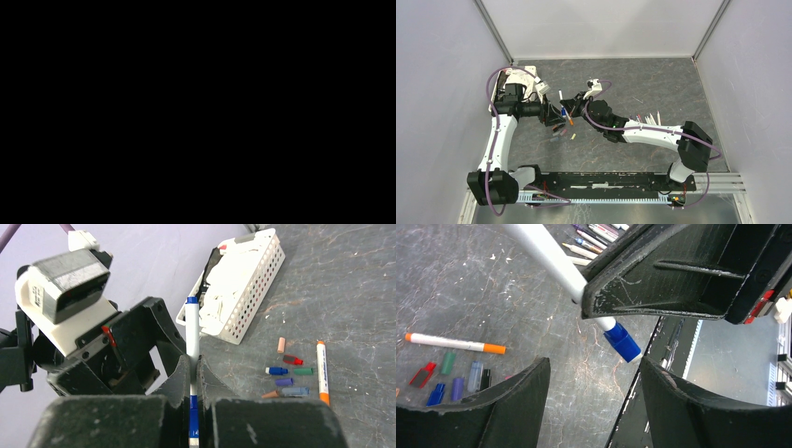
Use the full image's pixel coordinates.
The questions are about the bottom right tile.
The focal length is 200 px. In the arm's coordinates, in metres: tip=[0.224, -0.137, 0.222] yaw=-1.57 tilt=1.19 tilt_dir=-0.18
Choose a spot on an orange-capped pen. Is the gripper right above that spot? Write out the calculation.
Orange-capped pen: at (452, 344)
Where the gripper would land: (594, 361)
Error right in the picture ≈ -0.133 m
Error up in the picture ≈ 0.046 m
Picture right, in the arm's axes = (cos(yaw), sin(yaw)) = (cos(-1.57), sin(-1.57)) = (0.001, -1.000)
Picture up, in the arm's axes = (-sin(yaw), cos(yaw)) = (1.000, 0.001)
Move = error right · picture right + error up · picture up = -0.133 · (0.001, -1.000) + 0.046 · (1.000, 0.001) = (0.046, 0.133) m
New position = tip + move = (0.224, -0.137) + (0.046, 0.133) = (0.270, -0.004) m
Distance to move = √(0.046² + 0.133²) = 0.141 m
Lined up (within 0.02 m)? 0.141 ≥ 0.02, so no
